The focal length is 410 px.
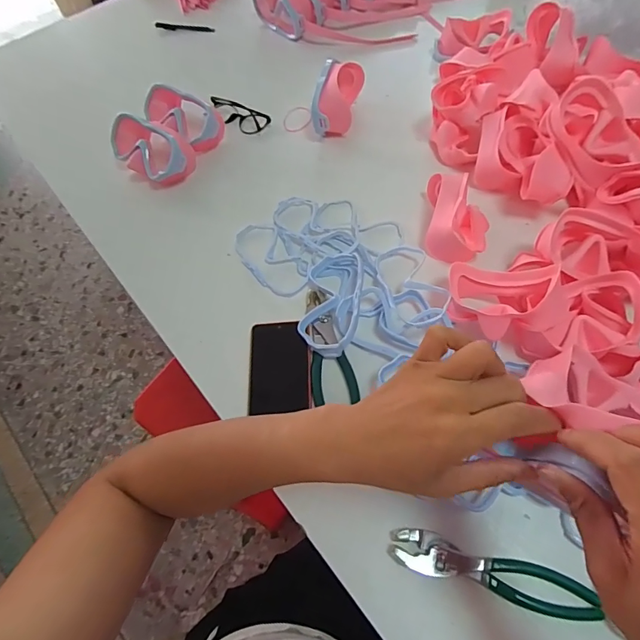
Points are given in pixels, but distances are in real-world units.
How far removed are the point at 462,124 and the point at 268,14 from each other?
55.4 centimetres

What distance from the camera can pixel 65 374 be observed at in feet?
4.957

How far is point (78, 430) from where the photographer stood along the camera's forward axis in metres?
1.376

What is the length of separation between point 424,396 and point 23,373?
1.705 m

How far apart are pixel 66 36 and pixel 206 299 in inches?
33.32

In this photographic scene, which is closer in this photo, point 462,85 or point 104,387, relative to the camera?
point 462,85

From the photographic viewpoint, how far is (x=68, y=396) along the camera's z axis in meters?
1.473

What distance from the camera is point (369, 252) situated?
602 millimetres

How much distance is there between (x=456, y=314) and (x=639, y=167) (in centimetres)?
31.8

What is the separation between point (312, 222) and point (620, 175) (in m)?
0.417

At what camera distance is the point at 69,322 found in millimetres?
1568

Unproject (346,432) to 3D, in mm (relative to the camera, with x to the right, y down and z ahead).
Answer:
(17, 72, 261)

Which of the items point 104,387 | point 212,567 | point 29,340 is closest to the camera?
point 212,567

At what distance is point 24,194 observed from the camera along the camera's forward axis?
6.693 feet

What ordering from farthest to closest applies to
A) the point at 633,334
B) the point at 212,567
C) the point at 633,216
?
the point at 212,567 → the point at 633,216 → the point at 633,334

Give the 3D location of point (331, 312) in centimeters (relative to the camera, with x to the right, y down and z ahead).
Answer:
(1.7, -1.0, 55.7)

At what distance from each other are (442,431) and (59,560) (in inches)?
9.99

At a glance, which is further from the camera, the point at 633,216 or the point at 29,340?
the point at 29,340

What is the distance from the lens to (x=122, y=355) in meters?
1.488

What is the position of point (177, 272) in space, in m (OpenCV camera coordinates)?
(-0.262, -0.087, 0.777)

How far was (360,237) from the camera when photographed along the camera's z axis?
616 millimetres

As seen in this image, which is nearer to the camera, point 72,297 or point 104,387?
point 104,387

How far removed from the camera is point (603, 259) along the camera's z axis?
50.4 centimetres
